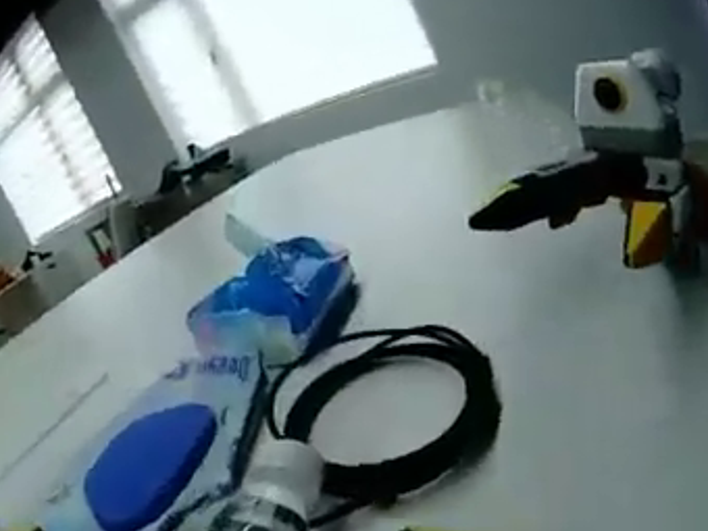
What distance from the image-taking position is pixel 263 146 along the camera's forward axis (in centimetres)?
256.0

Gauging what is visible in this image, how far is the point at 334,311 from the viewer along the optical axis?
0.369 m

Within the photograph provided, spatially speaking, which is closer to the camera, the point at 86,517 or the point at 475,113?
the point at 86,517

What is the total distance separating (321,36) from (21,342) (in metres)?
2.109

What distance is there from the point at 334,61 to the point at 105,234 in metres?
1.923

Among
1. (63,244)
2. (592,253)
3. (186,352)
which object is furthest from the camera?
(63,244)

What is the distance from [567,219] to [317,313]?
8.19 inches

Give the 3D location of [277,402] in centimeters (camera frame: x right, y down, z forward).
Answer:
(-5.1, 9.4, 29.0)

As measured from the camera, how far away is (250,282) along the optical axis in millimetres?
342

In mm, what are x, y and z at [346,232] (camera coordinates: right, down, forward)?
(-9, -44, 588)

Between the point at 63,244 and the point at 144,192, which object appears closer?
the point at 144,192

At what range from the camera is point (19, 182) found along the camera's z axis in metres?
3.456

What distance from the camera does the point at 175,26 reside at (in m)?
2.384

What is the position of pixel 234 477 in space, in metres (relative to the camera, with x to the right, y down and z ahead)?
(-0.064, 0.120, 0.222)

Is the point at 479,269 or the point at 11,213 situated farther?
the point at 11,213

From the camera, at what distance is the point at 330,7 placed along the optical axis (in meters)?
2.084

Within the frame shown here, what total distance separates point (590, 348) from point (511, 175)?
39.3 cm

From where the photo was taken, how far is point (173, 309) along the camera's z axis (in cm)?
54.4

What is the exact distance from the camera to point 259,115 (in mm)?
2526

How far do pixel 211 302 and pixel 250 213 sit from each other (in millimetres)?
618

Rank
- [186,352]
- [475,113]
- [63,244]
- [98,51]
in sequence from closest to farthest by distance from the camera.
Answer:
[186,352] → [475,113] → [98,51] → [63,244]

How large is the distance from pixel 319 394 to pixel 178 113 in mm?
2881

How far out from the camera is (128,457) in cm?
24.3
